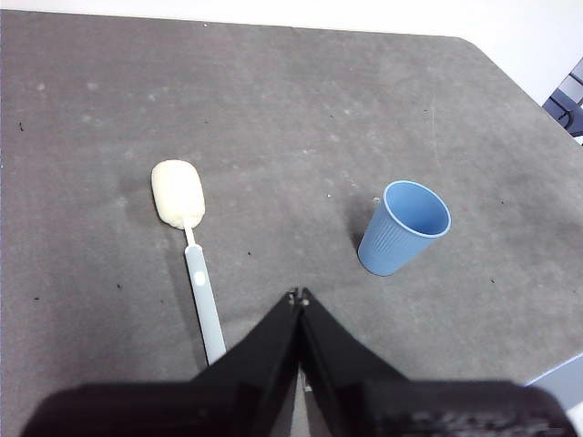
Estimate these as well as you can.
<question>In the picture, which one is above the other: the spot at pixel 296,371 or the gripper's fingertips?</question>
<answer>The gripper's fingertips</answer>
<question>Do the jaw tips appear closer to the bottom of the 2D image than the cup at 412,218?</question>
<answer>Yes</answer>
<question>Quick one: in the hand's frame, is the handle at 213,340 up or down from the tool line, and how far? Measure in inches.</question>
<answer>7.2 inches down</answer>
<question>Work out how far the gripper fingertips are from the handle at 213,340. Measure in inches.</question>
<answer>11.9 inches</answer>
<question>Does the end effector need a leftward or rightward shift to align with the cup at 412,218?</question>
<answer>Right</answer>
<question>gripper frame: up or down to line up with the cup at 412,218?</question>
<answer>Down</answer>
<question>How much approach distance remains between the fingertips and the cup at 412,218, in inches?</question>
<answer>14.4 inches</answer>
